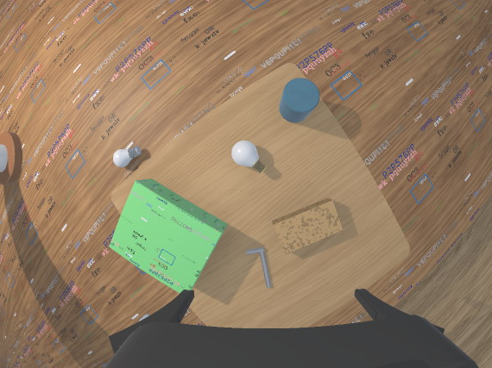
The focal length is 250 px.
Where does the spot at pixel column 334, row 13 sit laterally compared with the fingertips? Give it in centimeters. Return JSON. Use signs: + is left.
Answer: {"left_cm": -8.6}
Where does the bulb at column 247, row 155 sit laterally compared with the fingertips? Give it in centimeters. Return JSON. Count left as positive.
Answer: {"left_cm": 2.2}
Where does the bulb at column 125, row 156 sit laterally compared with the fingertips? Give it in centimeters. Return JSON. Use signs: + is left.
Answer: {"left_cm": 16.3}
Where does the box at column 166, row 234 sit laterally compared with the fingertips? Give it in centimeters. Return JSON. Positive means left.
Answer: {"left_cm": 10.3}
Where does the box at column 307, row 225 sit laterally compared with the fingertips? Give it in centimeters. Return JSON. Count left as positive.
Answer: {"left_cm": -4.0}
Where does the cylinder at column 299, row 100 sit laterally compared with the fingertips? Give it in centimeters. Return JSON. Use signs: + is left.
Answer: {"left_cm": -2.6}
